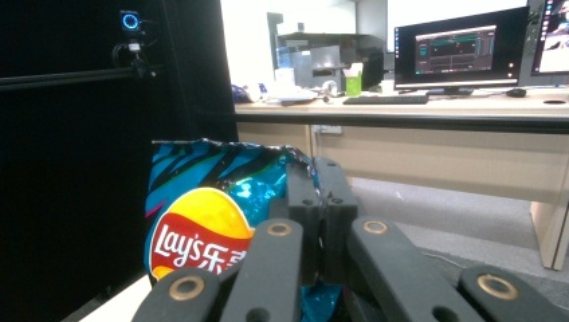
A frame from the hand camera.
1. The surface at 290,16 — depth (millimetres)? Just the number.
4266
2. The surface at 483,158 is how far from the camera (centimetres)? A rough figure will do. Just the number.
132
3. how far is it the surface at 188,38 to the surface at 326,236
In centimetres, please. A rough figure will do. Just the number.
143
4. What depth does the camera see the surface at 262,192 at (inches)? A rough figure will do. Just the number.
5
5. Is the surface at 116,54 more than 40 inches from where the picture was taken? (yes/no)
yes
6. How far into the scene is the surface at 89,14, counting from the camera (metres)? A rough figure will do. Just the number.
1.12
